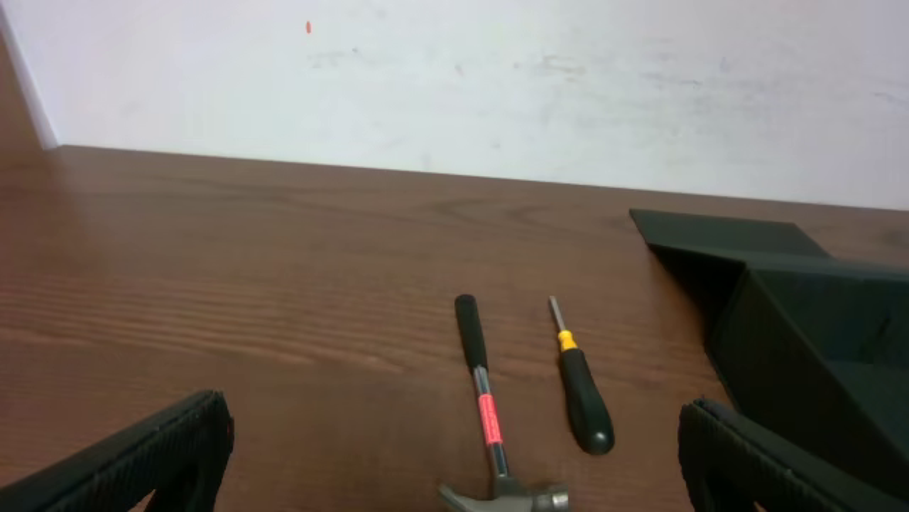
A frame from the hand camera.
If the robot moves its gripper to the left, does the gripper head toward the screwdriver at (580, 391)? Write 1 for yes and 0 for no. 0
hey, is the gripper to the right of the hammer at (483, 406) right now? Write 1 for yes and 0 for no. 0
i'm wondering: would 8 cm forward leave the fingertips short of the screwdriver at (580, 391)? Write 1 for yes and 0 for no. 1
